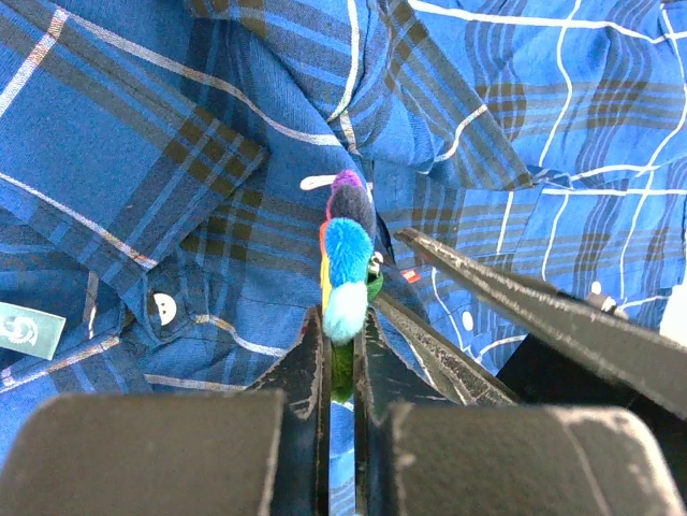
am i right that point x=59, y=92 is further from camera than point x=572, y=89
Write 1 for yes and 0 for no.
0
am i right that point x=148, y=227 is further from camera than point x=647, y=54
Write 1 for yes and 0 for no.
0
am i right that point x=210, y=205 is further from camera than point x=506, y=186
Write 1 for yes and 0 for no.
0
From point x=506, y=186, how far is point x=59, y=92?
About 21.9 cm
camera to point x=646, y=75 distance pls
About 27.7 cm
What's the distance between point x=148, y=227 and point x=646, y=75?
About 31.9 cm
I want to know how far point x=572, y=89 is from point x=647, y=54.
About 6.9 cm
